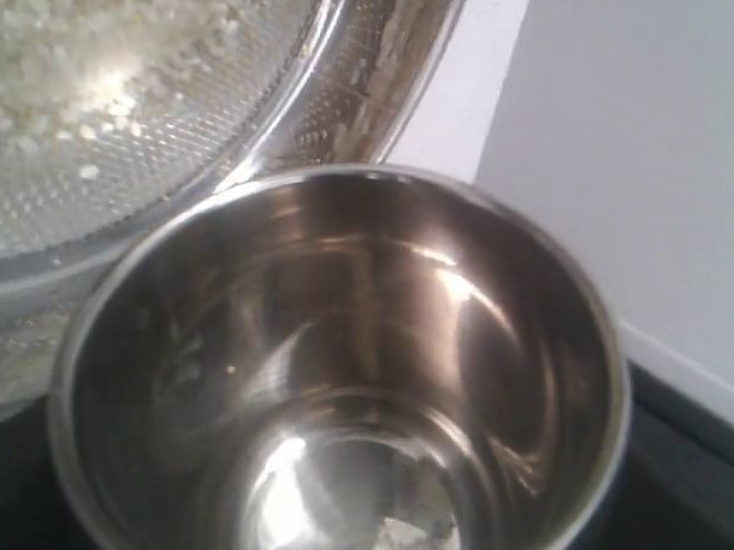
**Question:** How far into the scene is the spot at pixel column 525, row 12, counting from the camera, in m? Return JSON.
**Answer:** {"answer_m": 0.373}

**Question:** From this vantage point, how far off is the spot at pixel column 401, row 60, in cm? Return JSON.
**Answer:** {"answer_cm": 19.2}

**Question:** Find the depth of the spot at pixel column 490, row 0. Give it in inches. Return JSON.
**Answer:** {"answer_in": 12.2}

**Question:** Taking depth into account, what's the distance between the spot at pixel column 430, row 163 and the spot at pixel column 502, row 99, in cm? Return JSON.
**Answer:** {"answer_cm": 9.6}

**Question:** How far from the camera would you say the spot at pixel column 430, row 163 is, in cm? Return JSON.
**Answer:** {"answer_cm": 34.7}

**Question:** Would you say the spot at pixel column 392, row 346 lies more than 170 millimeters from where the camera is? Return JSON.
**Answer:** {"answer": false}

